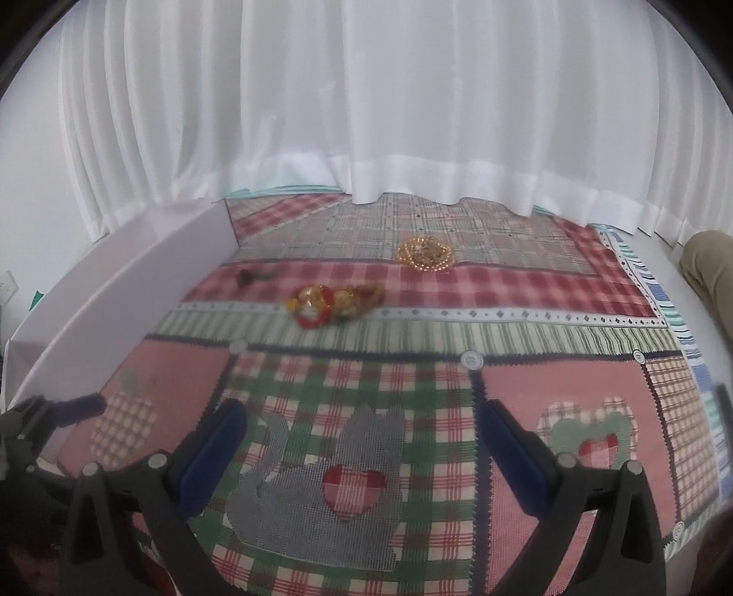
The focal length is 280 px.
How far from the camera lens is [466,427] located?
202 mm

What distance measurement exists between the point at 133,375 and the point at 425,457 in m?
0.339

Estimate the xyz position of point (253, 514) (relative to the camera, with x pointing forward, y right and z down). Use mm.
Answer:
(159, -80, 145)

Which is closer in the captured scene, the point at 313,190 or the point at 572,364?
the point at 572,364

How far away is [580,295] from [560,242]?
15.5cm

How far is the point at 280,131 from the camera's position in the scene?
0.550 m

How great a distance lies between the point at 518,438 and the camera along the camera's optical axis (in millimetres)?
76

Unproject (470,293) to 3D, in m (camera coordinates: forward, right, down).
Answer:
(0.318, 0.130, -0.028)

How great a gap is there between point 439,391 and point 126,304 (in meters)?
0.378

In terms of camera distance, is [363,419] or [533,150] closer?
[363,419]

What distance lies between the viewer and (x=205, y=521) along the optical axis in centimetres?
14.8

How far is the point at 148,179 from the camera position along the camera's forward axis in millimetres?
578

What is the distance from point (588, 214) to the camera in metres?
0.414

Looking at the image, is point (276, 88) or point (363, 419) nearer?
point (363, 419)

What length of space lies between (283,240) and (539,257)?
1.368 ft

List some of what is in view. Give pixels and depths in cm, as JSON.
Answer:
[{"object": "patchwork cloth", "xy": [526, 321], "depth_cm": 27.7}, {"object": "white box", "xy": [128, 279], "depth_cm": 26.2}]

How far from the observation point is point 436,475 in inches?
7.04

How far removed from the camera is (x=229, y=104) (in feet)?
1.549
